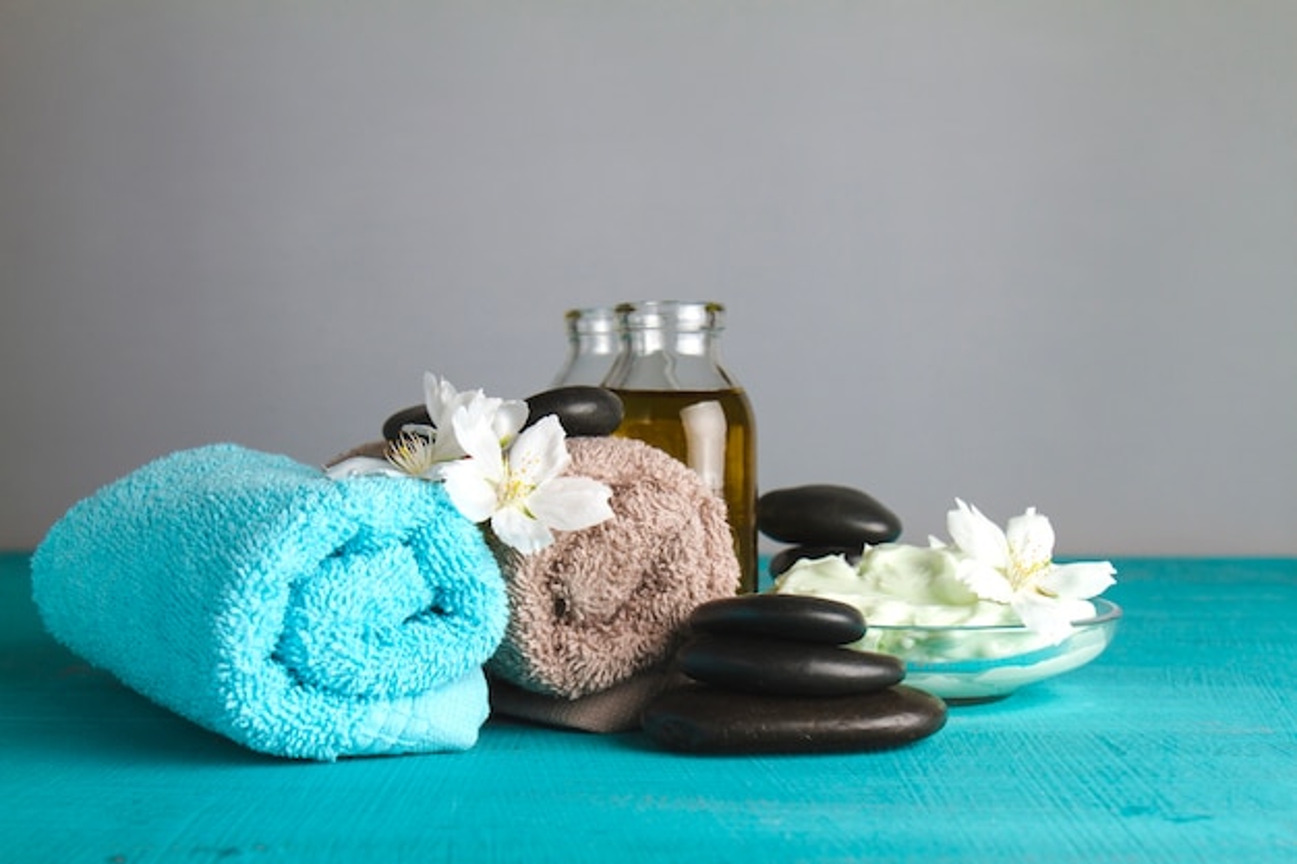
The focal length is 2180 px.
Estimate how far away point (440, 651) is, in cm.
76.3
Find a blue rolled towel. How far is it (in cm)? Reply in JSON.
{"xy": [280, 601], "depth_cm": 73.6}
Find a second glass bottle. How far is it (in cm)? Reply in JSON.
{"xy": [690, 405], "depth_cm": 92.0}
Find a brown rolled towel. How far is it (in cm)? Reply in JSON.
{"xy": [616, 577], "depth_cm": 80.7}
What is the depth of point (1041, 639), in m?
0.829
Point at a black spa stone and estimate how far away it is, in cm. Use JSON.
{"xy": [790, 722], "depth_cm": 77.6}
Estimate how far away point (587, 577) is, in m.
0.797
